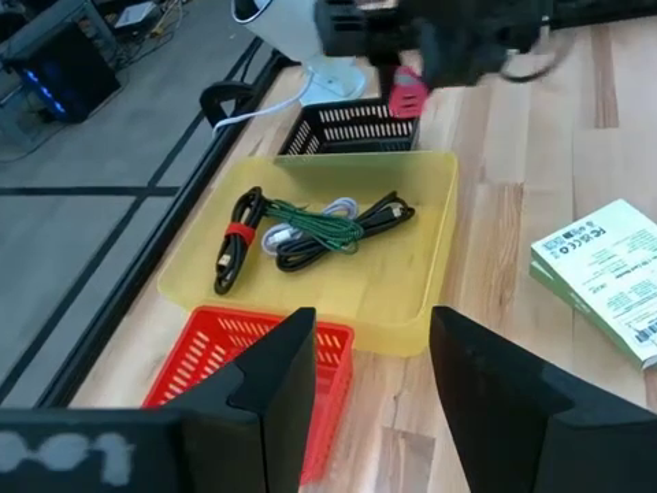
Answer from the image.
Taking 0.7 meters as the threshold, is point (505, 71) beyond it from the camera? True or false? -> False.
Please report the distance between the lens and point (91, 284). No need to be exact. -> 186 centimeters.
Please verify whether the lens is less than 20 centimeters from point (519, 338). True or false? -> False.
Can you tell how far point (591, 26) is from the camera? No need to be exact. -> 57 centimeters.
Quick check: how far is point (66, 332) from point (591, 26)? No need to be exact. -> 189 centimeters.
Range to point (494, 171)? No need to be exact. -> 46 centimeters.
